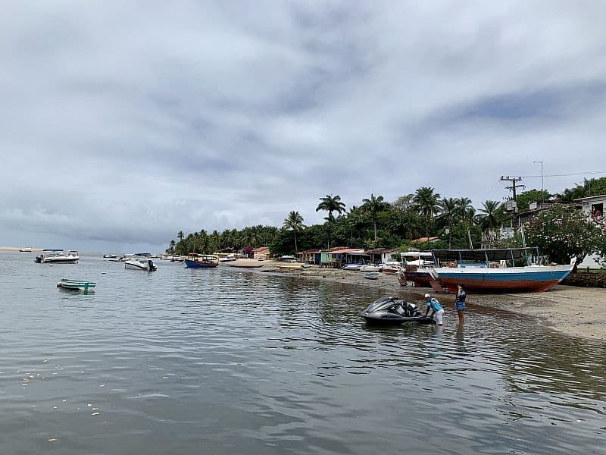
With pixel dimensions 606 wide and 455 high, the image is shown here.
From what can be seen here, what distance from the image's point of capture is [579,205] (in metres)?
52.7

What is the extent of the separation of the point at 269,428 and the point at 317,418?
118cm

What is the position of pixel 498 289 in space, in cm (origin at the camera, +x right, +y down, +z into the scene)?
(1749, 552, 3916)

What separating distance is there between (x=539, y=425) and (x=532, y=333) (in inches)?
514

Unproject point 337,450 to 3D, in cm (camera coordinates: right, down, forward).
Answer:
(64, 414, 813)

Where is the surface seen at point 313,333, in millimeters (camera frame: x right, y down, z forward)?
(485, 5011, 20781)

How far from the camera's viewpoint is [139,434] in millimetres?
8562

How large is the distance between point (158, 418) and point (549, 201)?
75276 millimetres

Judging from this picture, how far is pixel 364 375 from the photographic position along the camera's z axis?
13242mm

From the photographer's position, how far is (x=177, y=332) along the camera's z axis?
20.3 metres

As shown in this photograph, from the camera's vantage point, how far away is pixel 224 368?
45.3 feet

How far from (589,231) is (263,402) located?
1537 inches

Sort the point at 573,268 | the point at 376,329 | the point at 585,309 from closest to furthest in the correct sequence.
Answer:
the point at 376,329 → the point at 585,309 → the point at 573,268

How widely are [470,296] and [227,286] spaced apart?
91.3 feet

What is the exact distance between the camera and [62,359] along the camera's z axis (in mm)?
14352

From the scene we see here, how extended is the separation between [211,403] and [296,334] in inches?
394

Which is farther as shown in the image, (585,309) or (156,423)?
(585,309)

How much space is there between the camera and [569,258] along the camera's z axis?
41531 millimetres

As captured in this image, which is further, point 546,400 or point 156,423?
point 546,400

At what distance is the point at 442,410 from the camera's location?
1033cm

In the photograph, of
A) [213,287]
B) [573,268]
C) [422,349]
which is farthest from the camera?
[213,287]

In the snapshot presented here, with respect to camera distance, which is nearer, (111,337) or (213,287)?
(111,337)

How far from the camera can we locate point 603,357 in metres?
15.6
